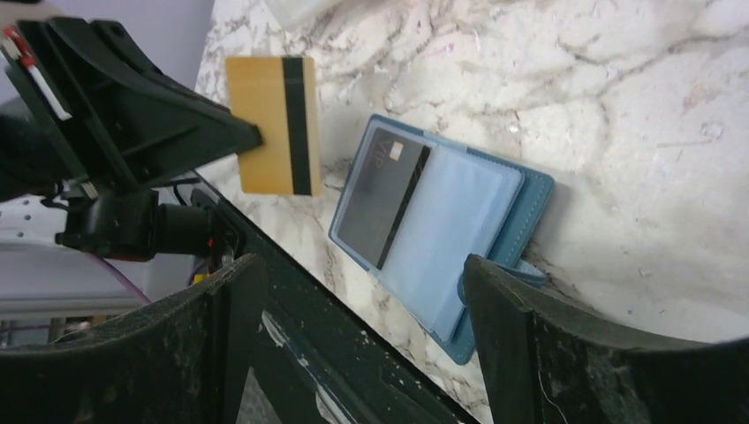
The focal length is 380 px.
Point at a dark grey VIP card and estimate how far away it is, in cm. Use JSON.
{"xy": [397, 156], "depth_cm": 25.1}
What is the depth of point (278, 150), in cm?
23.9
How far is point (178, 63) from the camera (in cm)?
65.9
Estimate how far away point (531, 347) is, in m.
0.08
